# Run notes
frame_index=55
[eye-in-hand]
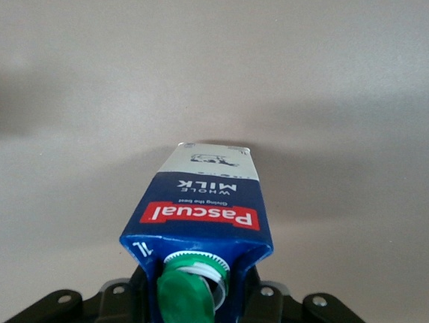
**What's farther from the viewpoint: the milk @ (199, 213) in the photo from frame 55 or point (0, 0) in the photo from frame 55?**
Point (0, 0) in the photo from frame 55 is the more distant one.

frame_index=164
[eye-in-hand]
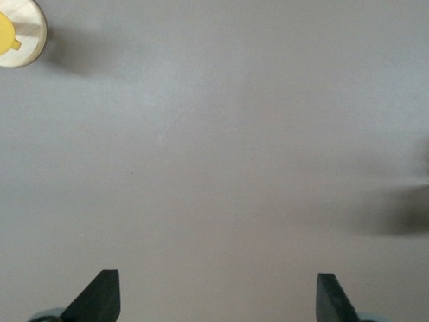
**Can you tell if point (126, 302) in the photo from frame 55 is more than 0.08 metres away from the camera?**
Yes

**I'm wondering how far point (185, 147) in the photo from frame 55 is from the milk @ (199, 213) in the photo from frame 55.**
Just about 0.127 metres.

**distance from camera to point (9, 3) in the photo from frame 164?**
I'd say 0.586 metres.

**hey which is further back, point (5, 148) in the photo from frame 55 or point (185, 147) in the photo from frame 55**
Point (5, 148) in the photo from frame 55 is more distant.

